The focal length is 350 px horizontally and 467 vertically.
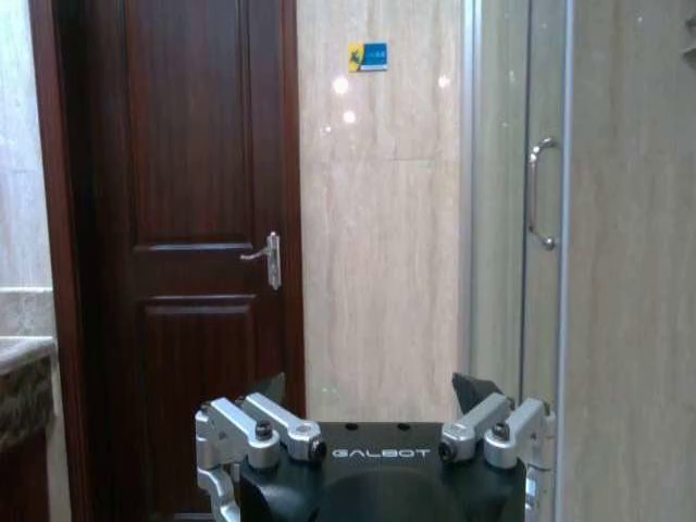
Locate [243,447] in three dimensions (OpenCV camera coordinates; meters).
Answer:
(-0.039, 0.051, 0.132)

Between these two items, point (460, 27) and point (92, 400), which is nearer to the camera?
point (460, 27)

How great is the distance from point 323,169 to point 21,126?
976 mm

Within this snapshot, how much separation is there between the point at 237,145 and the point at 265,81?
0.19 metres

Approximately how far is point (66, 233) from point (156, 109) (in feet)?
1.36

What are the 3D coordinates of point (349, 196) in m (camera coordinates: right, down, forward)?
(0.004, -0.164, 1.134)

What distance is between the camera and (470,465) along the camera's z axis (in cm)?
12.6

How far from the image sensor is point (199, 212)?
1.25m

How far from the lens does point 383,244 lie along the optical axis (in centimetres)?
114.0

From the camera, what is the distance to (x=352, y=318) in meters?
1.16

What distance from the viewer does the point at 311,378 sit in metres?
1.17

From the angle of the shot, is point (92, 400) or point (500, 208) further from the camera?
point (92, 400)

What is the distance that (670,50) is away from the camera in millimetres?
1098

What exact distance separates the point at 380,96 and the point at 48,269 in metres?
1.16

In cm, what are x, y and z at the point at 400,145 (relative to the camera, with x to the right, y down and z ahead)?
(16.6, -28.4, 112.3)

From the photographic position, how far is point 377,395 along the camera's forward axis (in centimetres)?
116.8

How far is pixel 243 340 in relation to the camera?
1.27 metres

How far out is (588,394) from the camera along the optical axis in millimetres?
1167

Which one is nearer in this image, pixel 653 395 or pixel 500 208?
pixel 500 208

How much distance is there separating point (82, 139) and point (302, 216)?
769mm

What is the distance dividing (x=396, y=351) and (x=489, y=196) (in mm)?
471
